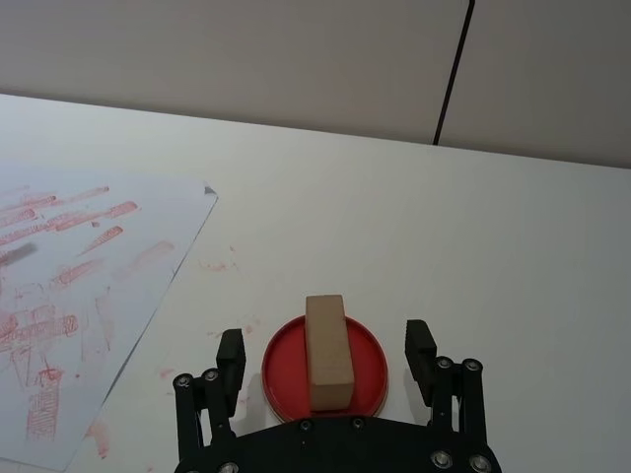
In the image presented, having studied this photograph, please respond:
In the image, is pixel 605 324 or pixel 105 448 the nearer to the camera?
pixel 105 448

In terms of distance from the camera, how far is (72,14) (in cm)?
34.4

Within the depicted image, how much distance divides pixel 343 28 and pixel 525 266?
233mm

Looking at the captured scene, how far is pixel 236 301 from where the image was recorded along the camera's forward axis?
0.242m

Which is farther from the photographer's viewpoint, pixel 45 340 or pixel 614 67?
pixel 614 67

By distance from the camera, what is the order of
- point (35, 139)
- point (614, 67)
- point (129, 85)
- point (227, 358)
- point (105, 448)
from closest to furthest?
point (227, 358), point (105, 448), point (614, 67), point (35, 139), point (129, 85)

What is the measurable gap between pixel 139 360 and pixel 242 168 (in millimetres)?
182

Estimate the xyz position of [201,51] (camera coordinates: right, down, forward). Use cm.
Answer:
(-10.1, -16.8, 34.9)

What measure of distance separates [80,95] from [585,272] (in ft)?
1.592

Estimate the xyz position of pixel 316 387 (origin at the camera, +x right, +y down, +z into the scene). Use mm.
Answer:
(1, 66, 170)

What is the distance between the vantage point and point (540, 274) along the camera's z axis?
0.868 ft

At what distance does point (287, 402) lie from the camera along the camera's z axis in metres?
0.191

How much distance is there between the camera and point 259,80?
0.360m

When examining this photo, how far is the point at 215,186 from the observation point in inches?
12.59

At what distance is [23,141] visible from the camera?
354mm

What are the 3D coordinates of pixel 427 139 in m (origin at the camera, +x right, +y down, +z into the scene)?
(0.110, -0.094, 0.374)

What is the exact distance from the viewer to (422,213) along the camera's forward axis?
30.5 cm

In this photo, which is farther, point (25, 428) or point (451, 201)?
point (451, 201)

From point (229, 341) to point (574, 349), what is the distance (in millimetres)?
197

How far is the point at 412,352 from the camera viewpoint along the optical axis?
0.165 metres

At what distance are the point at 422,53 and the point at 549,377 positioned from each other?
0.257m

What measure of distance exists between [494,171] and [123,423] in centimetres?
33.1

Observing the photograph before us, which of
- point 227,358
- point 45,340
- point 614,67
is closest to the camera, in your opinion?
point 227,358
